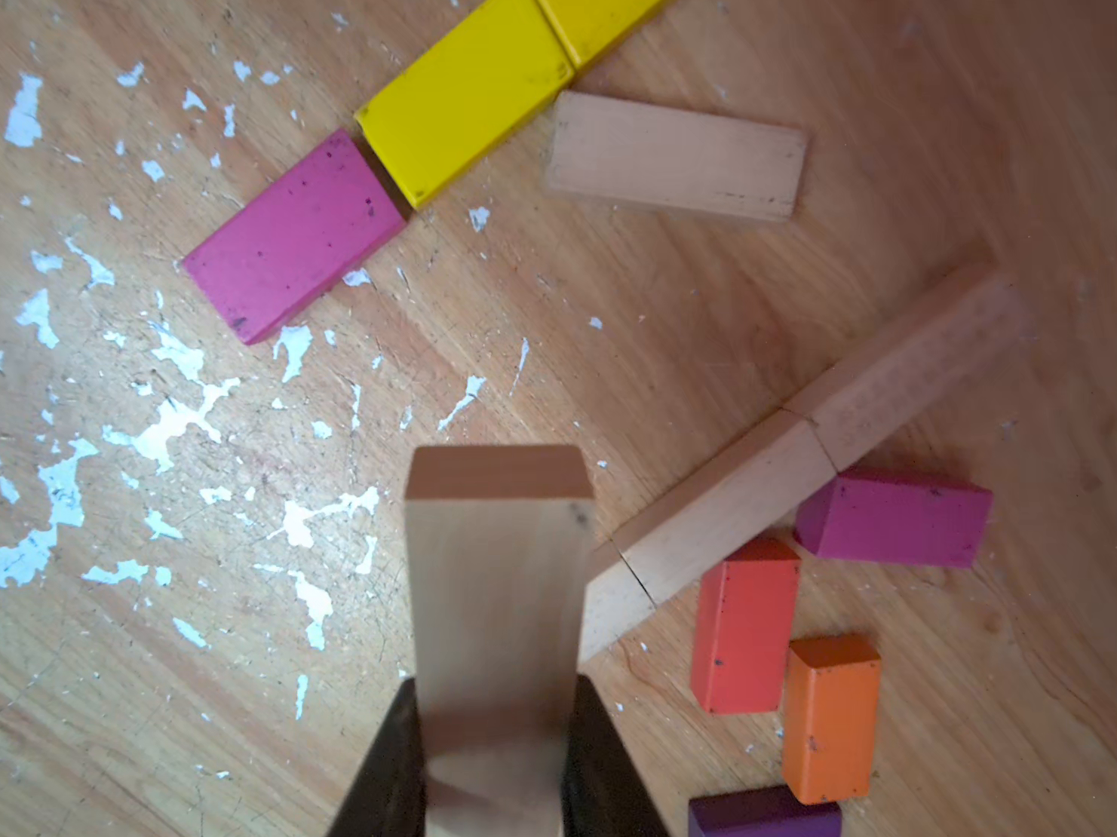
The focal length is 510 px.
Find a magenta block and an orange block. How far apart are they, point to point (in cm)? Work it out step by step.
Magenta block: pixel (323, 216), depth ~ 14.6 cm
Orange block: pixel (831, 703), depth ~ 19.6 cm
Offset in the image plane ~ 23.8 cm
Depth offset = 19.6 - 14.6 = 5.0 cm
Total distance = sqrt(offset in the image plane**2 + depth offset**2) = sqrt(23.8**2 + 5.0**2) = 24.3 cm
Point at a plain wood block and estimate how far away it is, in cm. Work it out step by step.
Pixel: (650, 156)
Edges: (554, 140), (799, 180)
Apparent span = sqrt((799 - 554)**2 + (180 - 140)**2) = 248 px
Physical span ~ 7.5 cm
Distance = focal length * physical span / apparent span = 510 * 7.5 / 248 = 15.4 cm
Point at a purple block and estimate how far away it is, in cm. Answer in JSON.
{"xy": [756, 835], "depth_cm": 21.0}
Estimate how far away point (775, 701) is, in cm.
19.4
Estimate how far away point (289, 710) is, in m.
0.199
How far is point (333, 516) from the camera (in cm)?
18.2
